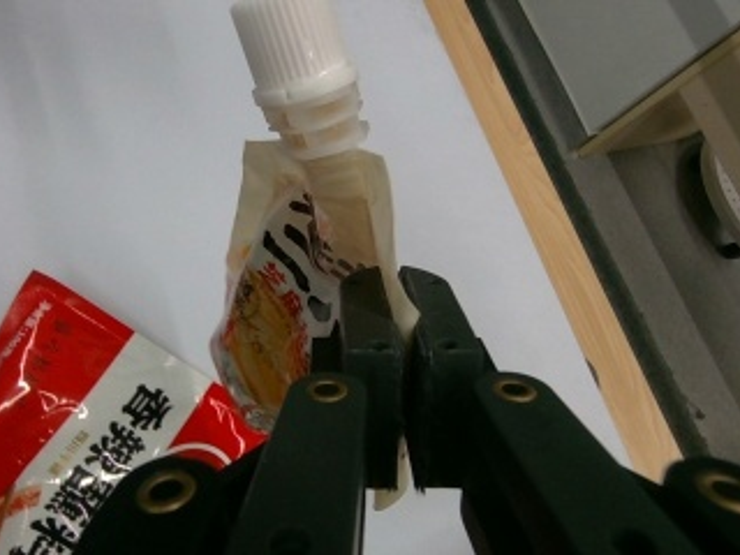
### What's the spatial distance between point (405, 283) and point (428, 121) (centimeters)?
Approximately 41.7cm.

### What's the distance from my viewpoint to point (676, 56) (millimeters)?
I'd say 1270mm.

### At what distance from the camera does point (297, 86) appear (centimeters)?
The camera is 8.4cm from point (297, 86).

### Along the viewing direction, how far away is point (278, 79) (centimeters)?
Point (278, 79) sits about 8.4cm away.

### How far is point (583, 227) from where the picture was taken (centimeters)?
Looks like 147.5cm.

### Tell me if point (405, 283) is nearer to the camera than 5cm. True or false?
false

